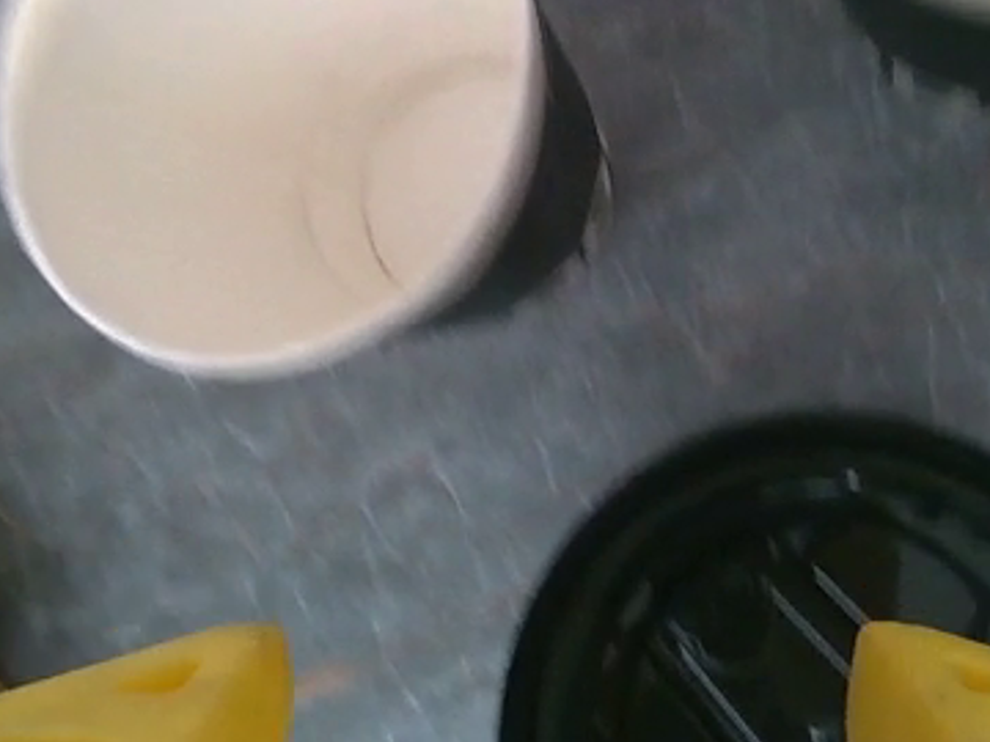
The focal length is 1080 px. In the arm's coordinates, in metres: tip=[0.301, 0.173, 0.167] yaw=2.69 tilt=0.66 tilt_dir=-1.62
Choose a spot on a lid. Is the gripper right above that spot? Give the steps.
Lid: pixel (672, 740)
Going straight down, the gripper lands at: (711, 571)
Gap right in the picture ≈ -0.007 m
Gap up in the picture ≈ -0.026 m
Picture right, in the arm's axes = (cos(yaw), sin(yaw)) = (cos(2.69), sin(2.69)) = (-0.900, 0.436)
Picture up, in the arm's axes = (-sin(yaw), cos(yaw)) = (-0.436, -0.900)
Move = gap right · picture right + gap up · picture up = -0.007 · (-0.900, 0.436) + (-0.026) · (-0.436, -0.900) = (0.018, 0.020) m
Goal = tip + move = (0.301, 0.173) + (0.018, 0.020) = (0.319, 0.193) m
Length of the move = √(0.018² + 0.020²) = 0.027 m
Lined up (within 0.02 m)? 0.027 ≥ 0.02, so no
